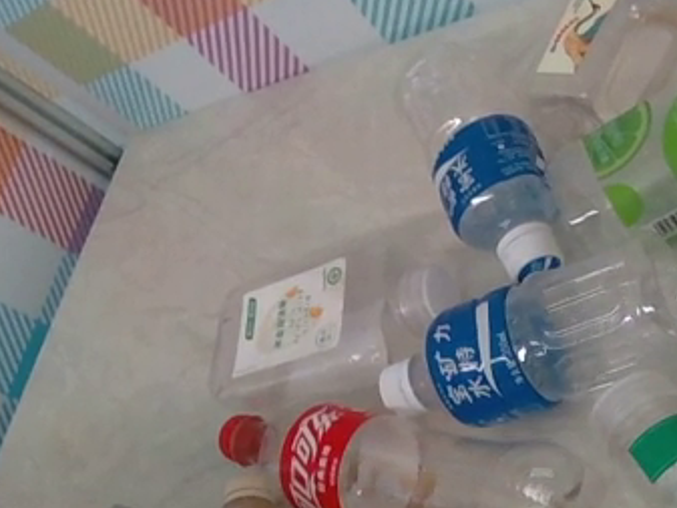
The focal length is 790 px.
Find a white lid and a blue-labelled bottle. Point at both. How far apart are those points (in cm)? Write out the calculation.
White lid: at (531, 241), depth: about 40.9 cm
Blue-labelled bottle: at (539, 342), depth: about 35.9 cm
Offset in the image plane: about 5.2 cm
Depth offset = 40.9 - 35.9 = 5.0 cm
Distance = sqrt(offset in the image plane^2 + depth offset^2) = sqrt(5.2^2 + 5.0^2) = 7.2 cm
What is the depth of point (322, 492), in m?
0.399
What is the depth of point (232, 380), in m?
0.492
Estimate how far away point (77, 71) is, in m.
0.779
